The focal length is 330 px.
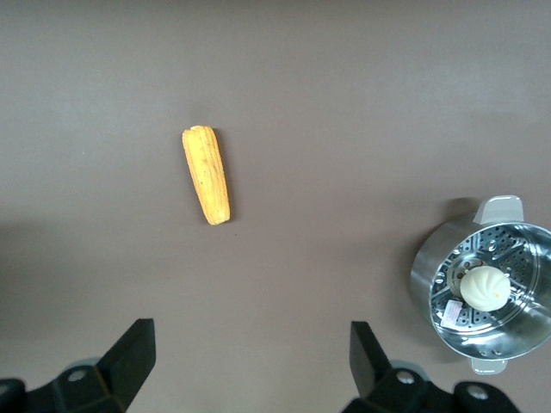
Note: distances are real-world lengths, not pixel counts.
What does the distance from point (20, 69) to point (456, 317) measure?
2.757 feet

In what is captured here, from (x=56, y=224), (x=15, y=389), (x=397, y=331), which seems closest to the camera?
(x=15, y=389)

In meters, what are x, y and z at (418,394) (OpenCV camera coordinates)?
(0.042, 0.055, 0.097)

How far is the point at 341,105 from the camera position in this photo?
534mm

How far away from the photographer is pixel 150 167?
54.7 centimetres

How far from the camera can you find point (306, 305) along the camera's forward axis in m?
0.603

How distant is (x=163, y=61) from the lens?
514 millimetres

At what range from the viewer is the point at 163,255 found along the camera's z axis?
1.896ft

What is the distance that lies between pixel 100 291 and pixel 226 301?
0.226 meters

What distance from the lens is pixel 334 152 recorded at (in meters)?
0.548

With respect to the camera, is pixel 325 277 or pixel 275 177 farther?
pixel 325 277

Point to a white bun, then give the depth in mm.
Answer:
(485, 286), 548 mm

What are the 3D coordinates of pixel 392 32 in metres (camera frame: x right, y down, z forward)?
(0.178, -0.273, 0.513)

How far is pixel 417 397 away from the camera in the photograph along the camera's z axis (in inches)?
3.77

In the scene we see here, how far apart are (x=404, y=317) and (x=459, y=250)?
0.155m

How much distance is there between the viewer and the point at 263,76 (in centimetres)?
52.2

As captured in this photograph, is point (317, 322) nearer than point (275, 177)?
No

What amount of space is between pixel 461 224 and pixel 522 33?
1.033ft
